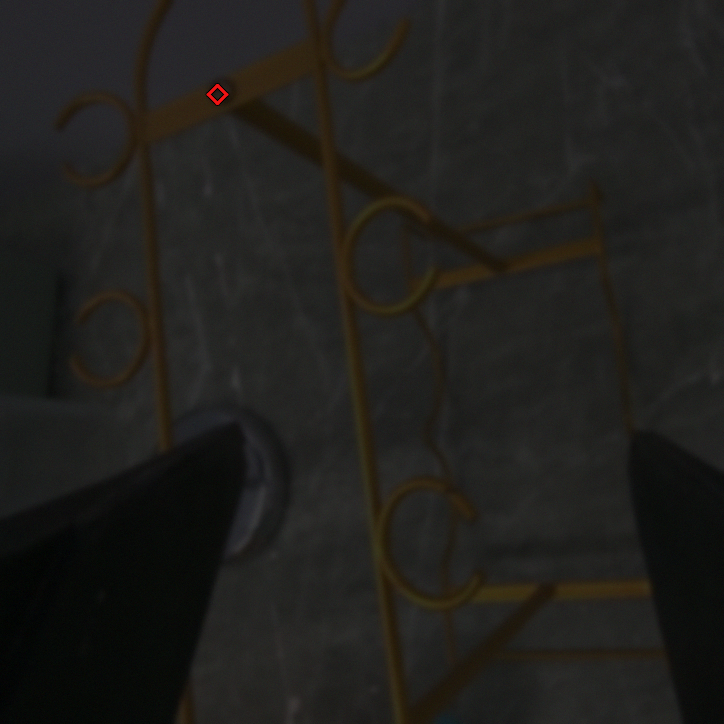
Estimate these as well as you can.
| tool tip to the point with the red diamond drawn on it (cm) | 15.0 |
